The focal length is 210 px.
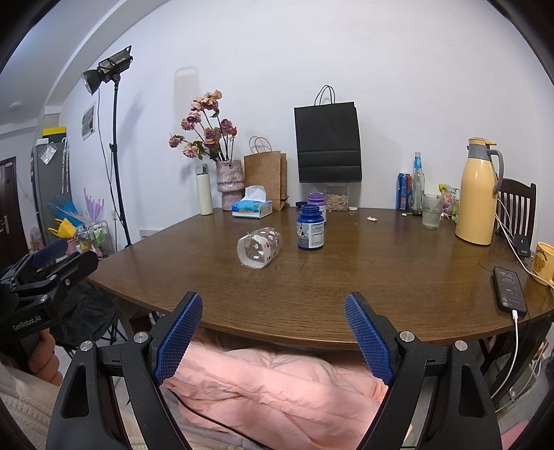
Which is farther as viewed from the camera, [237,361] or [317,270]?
[317,270]

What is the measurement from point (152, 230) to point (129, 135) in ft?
2.380

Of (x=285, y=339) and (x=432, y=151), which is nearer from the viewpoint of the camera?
(x=285, y=339)

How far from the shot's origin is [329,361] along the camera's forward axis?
0.251 metres

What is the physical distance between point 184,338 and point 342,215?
754 mm

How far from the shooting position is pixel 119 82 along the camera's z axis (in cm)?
102.6

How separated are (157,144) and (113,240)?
1.043 meters

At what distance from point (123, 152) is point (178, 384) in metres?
1.619

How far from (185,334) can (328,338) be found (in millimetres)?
192

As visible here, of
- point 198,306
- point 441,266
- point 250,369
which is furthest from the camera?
point 441,266

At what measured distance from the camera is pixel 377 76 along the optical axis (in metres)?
0.664

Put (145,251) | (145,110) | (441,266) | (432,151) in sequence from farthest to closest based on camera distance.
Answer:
(145,110), (432,151), (145,251), (441,266)

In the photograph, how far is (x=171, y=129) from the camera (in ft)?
3.413

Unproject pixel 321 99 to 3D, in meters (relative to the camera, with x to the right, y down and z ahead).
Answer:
(0.212, -0.593, 0.782)

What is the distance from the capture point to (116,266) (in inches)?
17.45

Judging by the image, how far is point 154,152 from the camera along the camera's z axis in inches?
44.33

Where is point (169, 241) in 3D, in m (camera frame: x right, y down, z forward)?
(-0.322, 0.021, 0.607)

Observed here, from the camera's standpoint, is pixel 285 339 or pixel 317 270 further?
pixel 317 270

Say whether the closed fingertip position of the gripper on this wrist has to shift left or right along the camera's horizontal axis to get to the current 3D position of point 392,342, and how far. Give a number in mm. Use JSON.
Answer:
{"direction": "right", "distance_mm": 45}

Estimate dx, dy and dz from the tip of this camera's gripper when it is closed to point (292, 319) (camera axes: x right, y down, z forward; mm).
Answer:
(24, 77, 138)

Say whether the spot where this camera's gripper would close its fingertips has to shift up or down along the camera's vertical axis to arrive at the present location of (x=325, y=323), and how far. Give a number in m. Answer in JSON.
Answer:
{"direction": "down", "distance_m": 0.078}

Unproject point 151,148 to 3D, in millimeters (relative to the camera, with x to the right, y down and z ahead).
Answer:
(-777, -549, 1122)

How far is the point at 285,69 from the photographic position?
30.37 inches

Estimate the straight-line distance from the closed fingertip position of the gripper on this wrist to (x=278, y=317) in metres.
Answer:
0.162

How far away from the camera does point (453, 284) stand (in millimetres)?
273

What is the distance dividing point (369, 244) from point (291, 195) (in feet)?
1.813

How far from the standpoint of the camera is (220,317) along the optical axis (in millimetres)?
278
